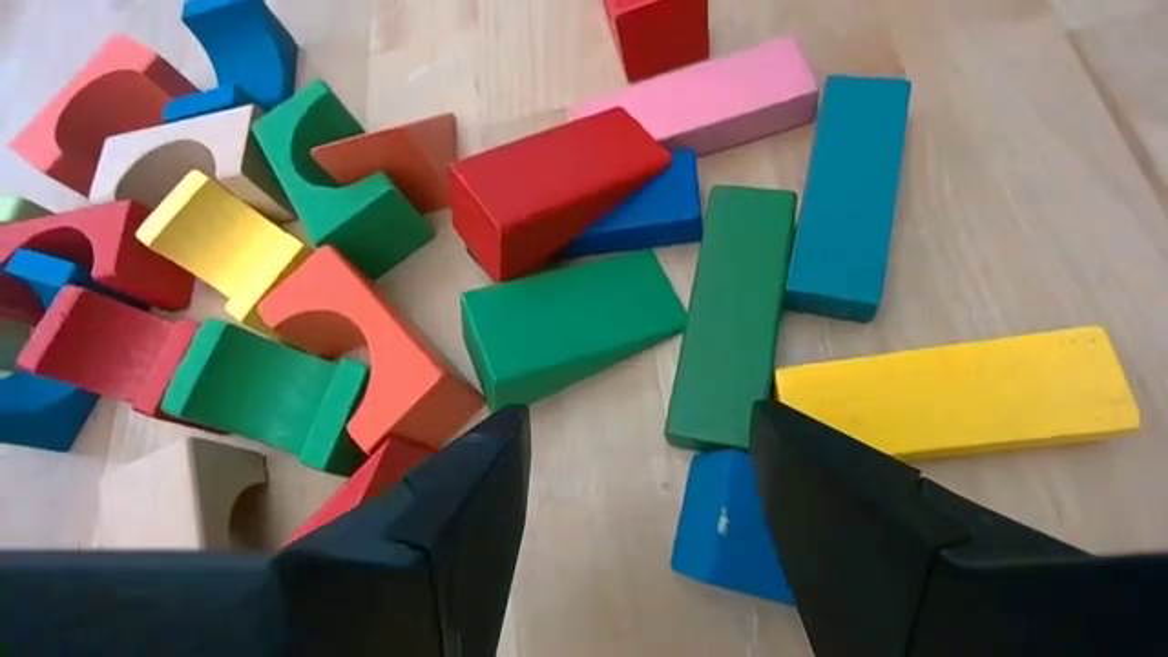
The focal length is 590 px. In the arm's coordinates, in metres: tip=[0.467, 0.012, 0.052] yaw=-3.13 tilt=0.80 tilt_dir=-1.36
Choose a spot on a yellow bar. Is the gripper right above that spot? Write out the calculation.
Yellow bar: pixel (1028, 391)
Spot straight below the gripper: (669, 488)
Gap right in the image ≈ 0.085 m
Gap up in the image ≈ 0.015 m
Image right, in the arm's axes = (cos(yaw), sin(yaw)) = (cos(-3.13), sin(-3.13)) = (-1.000, -0.012)
Image up, in the arm's axes = (-sin(yaw), cos(yaw)) = (0.012, -1.000)
Move = gap right × image right + gap up × image up = 0.085 × (-1.000, -0.012) + 0.015 × (0.012, -1.000) = (-0.085, -0.016) m
Target = tip + move = (0.467, 0.012) + (-0.085, -0.016) = (0.382, -0.004) m
Distance to move = √((-0.085)² + (-0.016)²) = 0.086 m
Lined up (within 0.02 m)? 0.086 ≥ 0.02, so no
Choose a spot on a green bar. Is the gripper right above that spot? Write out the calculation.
Green bar: pixel (740, 280)
Spot straight below the gripper: (669, 488)
Gap right in the image ≈ 0.024 m
Gap up in the image ≈ 0.051 m
Image right, in the arm's axes = (cos(yaw), sin(yaw)) = (cos(-3.13), sin(-3.13)) = (-1.000, -0.012)
Image up, in the arm's axes = (-sin(yaw), cos(yaw)) = (0.012, -1.000)
Move = gap right × image right + gap up × image up = 0.024 × (-1.000, -0.012) + 0.051 × (0.012, -1.000) = (-0.023, -0.051) m
Target = tip + move = (0.467, 0.012) + (-0.023, -0.051) = (0.444, -0.039) m
Distance to move = √((-0.023)² + (-0.051)²) = 0.056 m
Lined up (within 0.02 m)? 0.056 ≥ 0.02, so no
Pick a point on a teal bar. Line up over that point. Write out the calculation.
Teal bar: pixel (858, 152)
Spot straight below the gripper: (669, 488)
Gap right in the image ≈ 0.061 m
Gap up in the image ≈ 0.087 m
Image right, in the arm's axes = (cos(yaw), sin(yaw)) = (cos(-3.13), sin(-3.13)) = (-1.000, -0.012)
Image up, in the arm's axes = (-sin(yaw), cos(yaw)) = (0.012, -1.000)
Move = gap right × image right + gap up × image up = 0.061 × (-1.000, -0.012) + 0.087 × (0.012, -1.000) = (-0.060, -0.088) m
Target = tip + move = (0.467, 0.012) + (-0.060, -0.088) = (0.407, -0.076) m
Distance to move = √((-0.060)² + (-0.088)²) = 0.107 m
Lined up before moving (within 0.02 m)? 0.107 ≥ 0.02, so no
